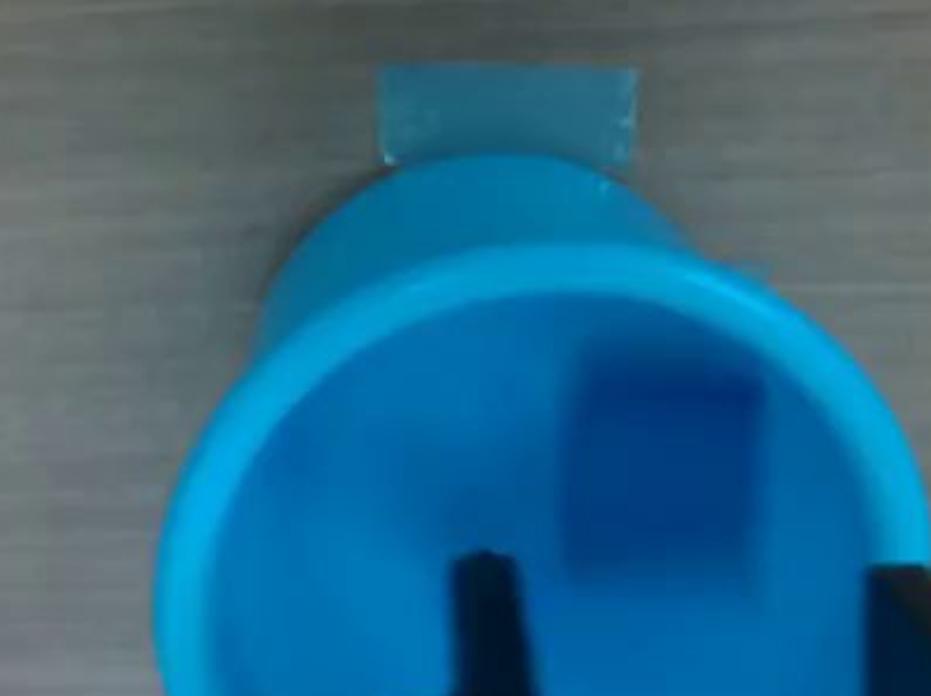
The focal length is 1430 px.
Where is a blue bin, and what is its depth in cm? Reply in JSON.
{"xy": [505, 369], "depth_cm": 25.3}
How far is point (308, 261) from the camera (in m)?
0.23
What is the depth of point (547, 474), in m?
0.26
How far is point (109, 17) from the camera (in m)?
0.24
